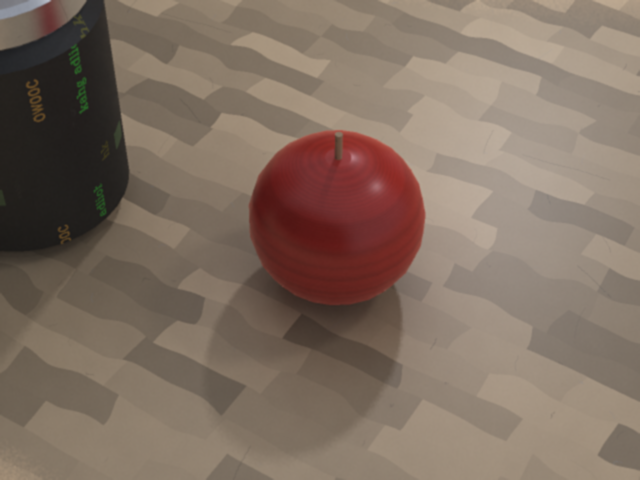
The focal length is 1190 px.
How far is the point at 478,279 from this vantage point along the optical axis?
42.9 centimetres

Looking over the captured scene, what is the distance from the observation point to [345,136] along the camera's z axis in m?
0.40

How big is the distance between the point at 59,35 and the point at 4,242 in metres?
0.09

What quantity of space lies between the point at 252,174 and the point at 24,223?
0.09m

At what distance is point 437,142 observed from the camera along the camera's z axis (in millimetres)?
480

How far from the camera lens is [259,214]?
39.5 centimetres

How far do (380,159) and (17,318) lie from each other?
138 mm

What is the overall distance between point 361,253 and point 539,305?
0.251 ft

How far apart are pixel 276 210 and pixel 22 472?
0.12 meters

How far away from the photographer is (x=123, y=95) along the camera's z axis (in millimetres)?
498

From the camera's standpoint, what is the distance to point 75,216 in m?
0.43

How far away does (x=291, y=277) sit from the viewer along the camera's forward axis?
394mm

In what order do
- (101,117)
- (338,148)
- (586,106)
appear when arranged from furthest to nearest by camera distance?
(586,106)
(101,117)
(338,148)

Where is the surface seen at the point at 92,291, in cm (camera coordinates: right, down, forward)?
(-8.1, 1.8, 42.4)

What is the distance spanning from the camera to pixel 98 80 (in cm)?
40.2

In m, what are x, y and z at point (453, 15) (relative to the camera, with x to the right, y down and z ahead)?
(0.060, -0.102, 0.538)

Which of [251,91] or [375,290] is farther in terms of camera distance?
[251,91]

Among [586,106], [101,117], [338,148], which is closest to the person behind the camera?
[338,148]

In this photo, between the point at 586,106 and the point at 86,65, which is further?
the point at 586,106

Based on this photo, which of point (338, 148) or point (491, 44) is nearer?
point (338, 148)

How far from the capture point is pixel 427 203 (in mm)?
456

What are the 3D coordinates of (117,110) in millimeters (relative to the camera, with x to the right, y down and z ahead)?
(-73, -46, 427)
